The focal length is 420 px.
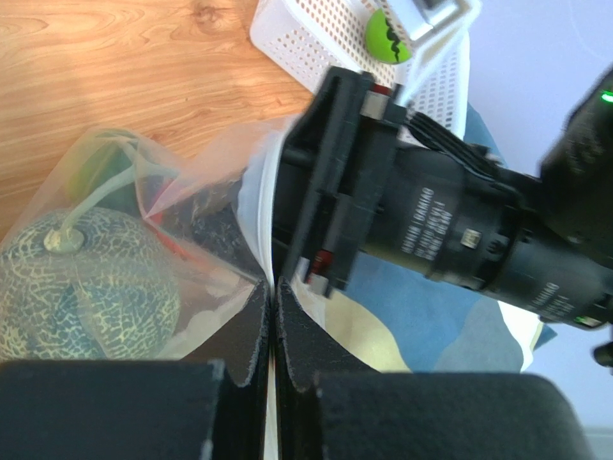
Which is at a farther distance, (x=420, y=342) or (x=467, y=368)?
(x=467, y=368)

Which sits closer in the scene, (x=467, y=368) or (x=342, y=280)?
(x=342, y=280)

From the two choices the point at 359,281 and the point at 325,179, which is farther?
the point at 359,281

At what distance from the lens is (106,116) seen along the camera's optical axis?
1.154 feet

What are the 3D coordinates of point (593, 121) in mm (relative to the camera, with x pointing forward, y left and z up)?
(128, -84, 32)

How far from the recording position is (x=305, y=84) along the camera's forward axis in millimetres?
520

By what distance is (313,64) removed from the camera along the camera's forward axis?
0.467 m

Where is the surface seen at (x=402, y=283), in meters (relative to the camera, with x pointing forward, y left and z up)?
(0.388, -0.087, -0.049)

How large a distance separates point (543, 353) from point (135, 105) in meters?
0.767

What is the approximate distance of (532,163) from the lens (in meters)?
0.715

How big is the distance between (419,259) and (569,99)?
0.613 metres

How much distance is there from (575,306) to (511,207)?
0.155 feet

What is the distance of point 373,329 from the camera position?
343 mm

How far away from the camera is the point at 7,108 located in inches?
11.76

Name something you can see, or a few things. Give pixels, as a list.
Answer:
- grey-green netted melon ball [81, 287]

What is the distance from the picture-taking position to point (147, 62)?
386mm

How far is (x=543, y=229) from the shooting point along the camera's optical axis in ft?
0.556

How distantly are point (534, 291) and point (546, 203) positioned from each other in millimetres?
41
